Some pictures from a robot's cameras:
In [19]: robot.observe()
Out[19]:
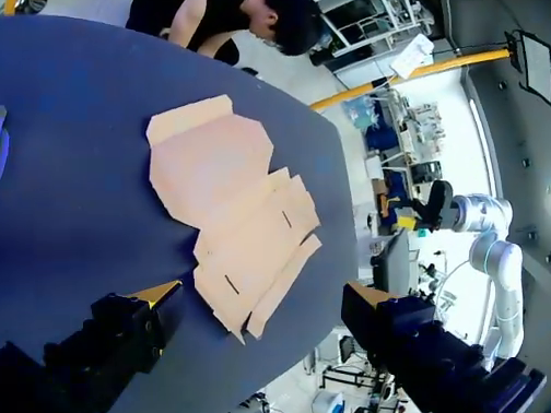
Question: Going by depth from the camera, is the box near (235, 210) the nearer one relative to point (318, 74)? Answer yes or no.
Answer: yes

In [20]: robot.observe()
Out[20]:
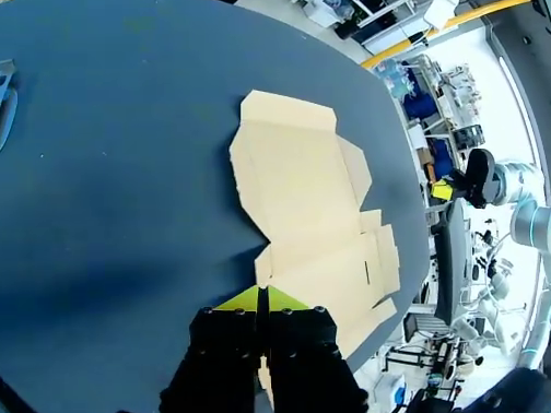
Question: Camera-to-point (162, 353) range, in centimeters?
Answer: 15.5 centimeters

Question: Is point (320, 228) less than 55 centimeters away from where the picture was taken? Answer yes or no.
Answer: yes

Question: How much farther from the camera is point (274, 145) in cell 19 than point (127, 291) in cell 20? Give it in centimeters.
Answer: 34.7 centimeters

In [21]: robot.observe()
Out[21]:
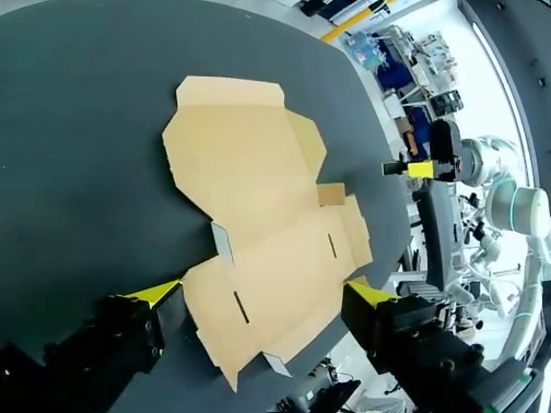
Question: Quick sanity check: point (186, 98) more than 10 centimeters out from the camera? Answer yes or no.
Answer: yes

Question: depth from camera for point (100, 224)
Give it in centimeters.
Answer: 16.7 centimeters

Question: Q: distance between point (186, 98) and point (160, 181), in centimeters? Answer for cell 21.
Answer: 10.8 centimeters

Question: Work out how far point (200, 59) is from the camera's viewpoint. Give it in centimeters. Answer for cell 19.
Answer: 35.8 centimeters

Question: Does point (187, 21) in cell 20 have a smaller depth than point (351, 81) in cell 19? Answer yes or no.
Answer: yes

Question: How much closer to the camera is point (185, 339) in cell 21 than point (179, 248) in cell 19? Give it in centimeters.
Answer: 9.5 centimeters

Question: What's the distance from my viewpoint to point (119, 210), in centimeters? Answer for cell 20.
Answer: 15.9 centimeters

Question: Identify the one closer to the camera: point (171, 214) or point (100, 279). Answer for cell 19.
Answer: point (100, 279)

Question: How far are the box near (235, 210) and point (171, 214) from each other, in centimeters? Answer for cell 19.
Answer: 12.0 centimeters

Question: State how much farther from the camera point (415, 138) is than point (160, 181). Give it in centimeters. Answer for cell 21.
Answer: 332.8 centimeters

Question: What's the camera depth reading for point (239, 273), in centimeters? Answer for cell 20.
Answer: 21.9 centimeters

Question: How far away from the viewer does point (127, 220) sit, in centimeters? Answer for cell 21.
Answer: 18.5 centimeters

